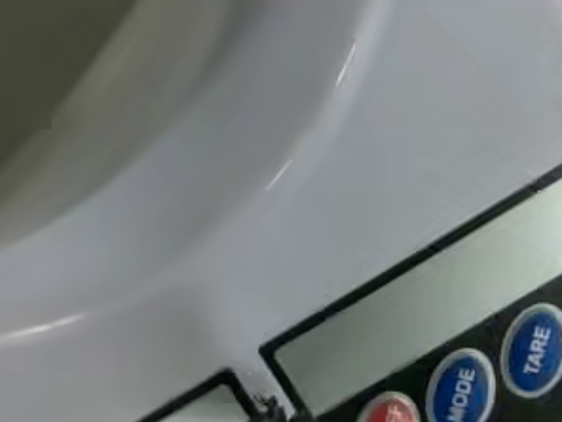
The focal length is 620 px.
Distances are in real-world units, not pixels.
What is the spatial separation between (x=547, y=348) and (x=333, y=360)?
35 mm

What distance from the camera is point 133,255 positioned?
0.340 ft

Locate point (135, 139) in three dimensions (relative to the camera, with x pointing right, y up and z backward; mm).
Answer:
(-24, 12, -103)

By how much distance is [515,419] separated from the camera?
10.0 cm

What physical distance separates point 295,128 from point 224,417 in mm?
50

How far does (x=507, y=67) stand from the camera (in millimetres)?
99

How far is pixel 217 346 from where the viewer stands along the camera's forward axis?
10.3 cm

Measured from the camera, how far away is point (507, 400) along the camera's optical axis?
100 millimetres

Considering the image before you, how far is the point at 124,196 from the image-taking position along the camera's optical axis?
0.340 feet

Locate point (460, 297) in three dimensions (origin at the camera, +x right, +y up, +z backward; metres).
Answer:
(0.029, -0.014, -0.100)

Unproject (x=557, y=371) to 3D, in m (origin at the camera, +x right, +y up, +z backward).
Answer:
(0.045, -0.026, -0.099)

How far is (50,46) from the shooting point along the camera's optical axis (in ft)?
0.326

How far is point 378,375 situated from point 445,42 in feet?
0.183

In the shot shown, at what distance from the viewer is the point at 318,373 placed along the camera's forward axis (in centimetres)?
10.2

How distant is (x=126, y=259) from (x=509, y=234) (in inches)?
2.49

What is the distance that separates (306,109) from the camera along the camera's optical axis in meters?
0.101
